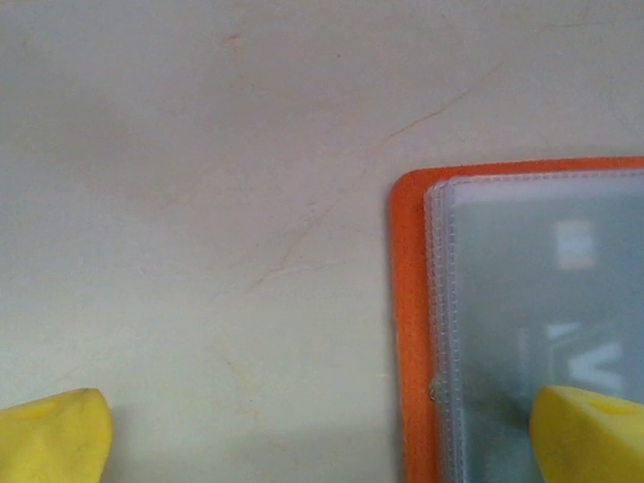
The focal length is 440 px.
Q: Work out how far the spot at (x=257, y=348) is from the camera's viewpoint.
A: 10.4 cm
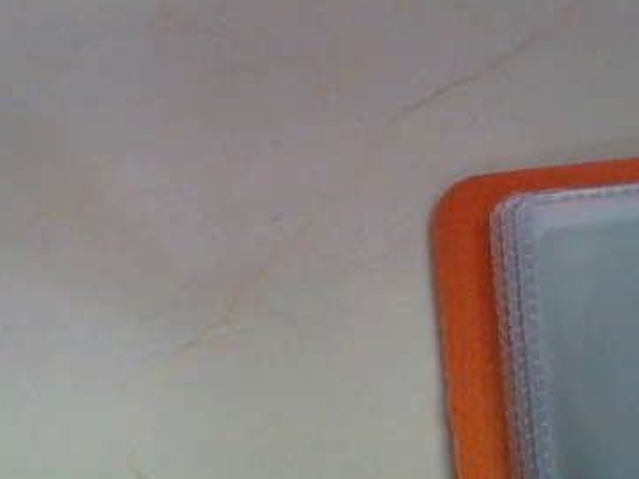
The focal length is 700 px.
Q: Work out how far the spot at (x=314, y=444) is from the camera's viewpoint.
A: 10.0 cm
